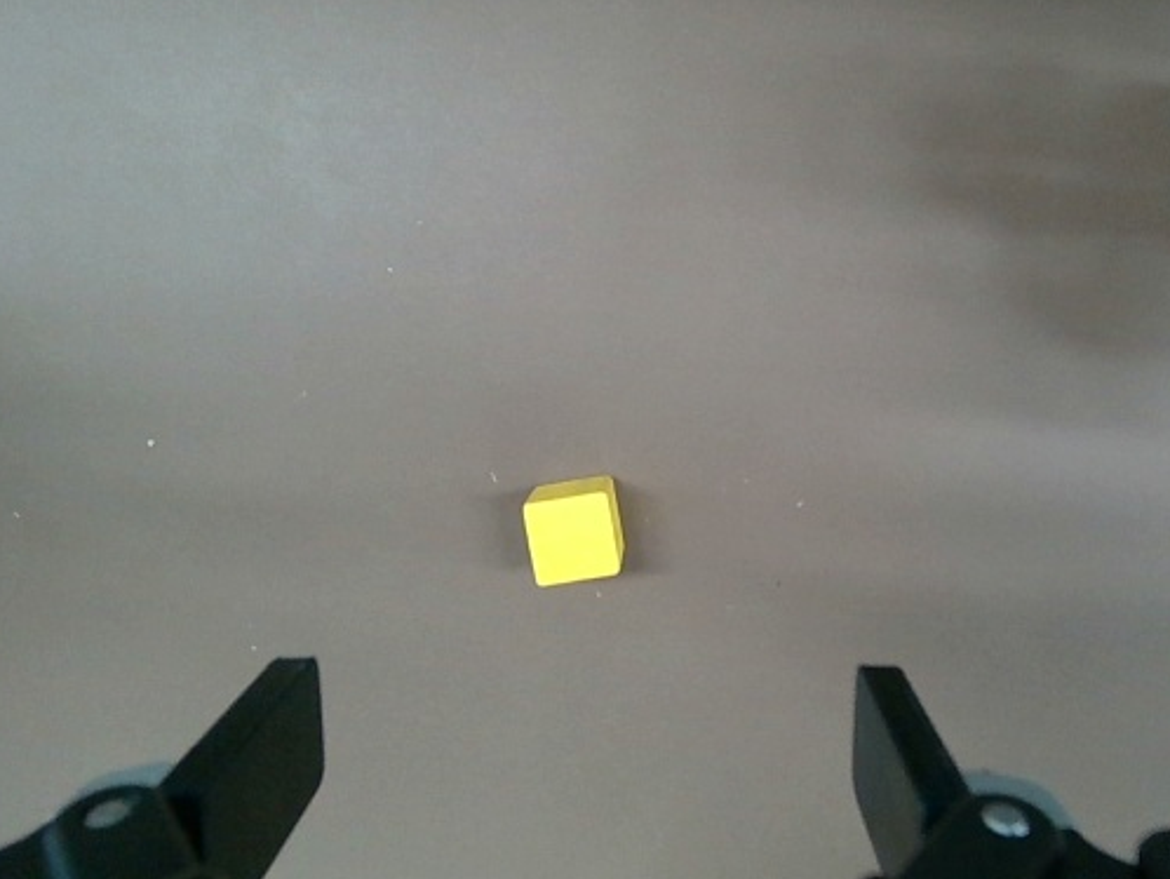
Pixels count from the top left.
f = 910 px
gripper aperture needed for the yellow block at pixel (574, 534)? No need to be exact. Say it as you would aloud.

five centimetres

